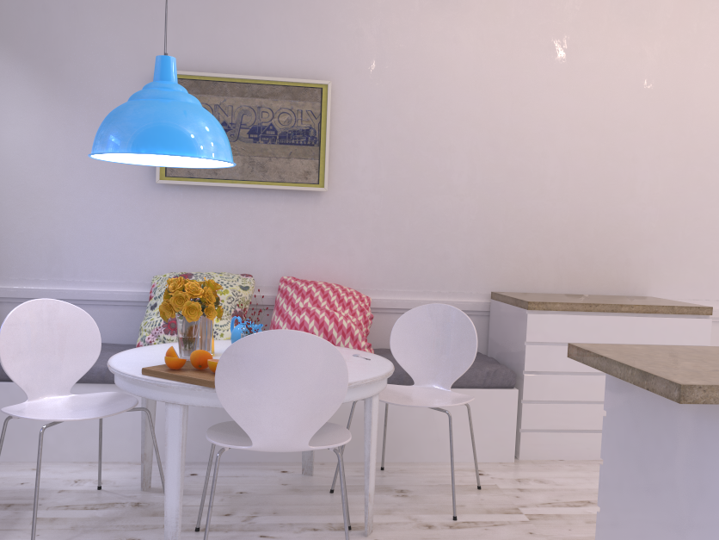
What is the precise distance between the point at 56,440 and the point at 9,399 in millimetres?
296

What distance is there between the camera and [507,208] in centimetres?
465

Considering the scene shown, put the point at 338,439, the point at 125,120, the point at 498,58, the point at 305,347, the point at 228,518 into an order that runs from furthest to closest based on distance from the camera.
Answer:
the point at 498,58
the point at 228,518
the point at 125,120
the point at 338,439
the point at 305,347

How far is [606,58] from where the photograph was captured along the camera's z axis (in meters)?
4.68

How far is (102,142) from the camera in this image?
2.84 m

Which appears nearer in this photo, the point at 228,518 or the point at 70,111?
the point at 228,518

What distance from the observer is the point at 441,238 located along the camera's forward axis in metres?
4.61

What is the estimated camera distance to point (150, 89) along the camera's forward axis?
294 cm

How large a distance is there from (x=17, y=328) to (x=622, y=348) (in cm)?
224

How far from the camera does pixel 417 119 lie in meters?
4.56

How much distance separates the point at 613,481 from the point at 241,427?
119 cm

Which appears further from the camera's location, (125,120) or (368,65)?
(368,65)

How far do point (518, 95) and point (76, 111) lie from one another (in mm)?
2565

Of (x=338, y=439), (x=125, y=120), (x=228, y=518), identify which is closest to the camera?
(x=338, y=439)

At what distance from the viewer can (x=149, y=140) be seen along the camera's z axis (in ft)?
9.11

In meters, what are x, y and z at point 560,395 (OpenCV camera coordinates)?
(1.06, 0.67, 4.02)

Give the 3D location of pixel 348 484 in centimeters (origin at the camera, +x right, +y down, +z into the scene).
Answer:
(-5, 99, 350)

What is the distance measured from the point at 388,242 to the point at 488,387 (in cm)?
111

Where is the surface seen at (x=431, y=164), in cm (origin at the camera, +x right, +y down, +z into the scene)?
(43, -63, 458)

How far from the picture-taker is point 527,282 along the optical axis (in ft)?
15.4

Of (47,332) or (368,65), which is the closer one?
(47,332)

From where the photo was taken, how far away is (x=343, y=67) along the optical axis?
448 centimetres

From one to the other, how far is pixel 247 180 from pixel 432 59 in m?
1.31
